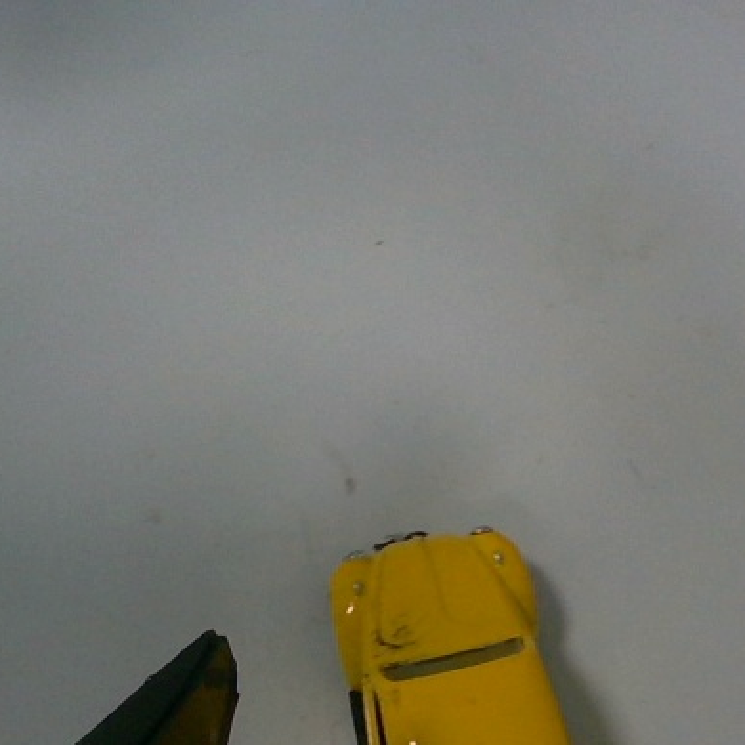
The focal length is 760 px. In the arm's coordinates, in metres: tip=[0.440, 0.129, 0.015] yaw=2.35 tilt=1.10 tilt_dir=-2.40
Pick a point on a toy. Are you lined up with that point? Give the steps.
Toy: pixel (453, 719)
Spot straight below the gripper: (456, 740)
Gap right in the picture: about -0.001 m
Gap up in the picture: about 0.004 m
Picture right, in the arm's axes = (cos(yaw), sin(yaw)) = (cos(2.35), sin(2.35)) = (-0.703, 0.711)
Picture up, in the arm's axes = (-sin(yaw), cos(yaw)) = (-0.711, -0.703)
Move = gap right * picture right + gap up * picture up = -0.001 * (-0.703, 0.711) + 0.004 * (-0.711, -0.703) = (-0.002, -0.004) m
New position = tip + move = (0.440, 0.129) + (-0.002, -0.004) = (0.438, 0.125) m
Length of the move = sqrt((-0.002)^2 + (-0.004)^2) = 0.004 m
Lined up (within 0.02 m)? 0.004 < 0.02, so yes
